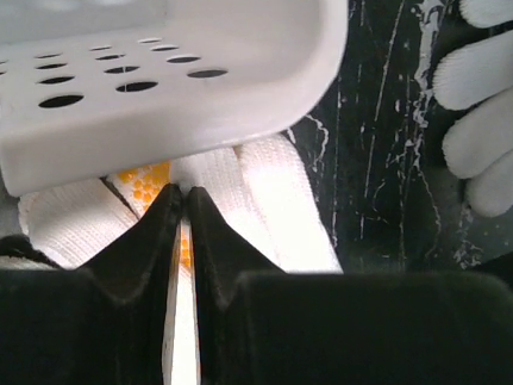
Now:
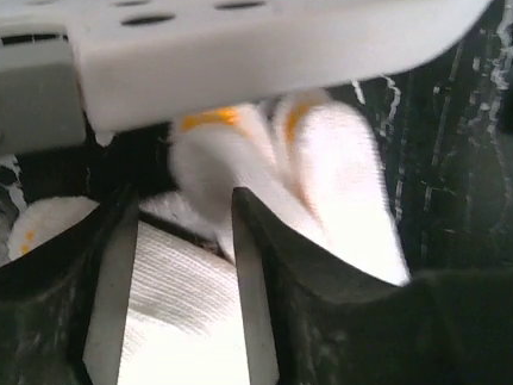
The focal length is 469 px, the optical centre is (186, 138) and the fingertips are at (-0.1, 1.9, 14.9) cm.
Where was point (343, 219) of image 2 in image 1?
[284, 238]
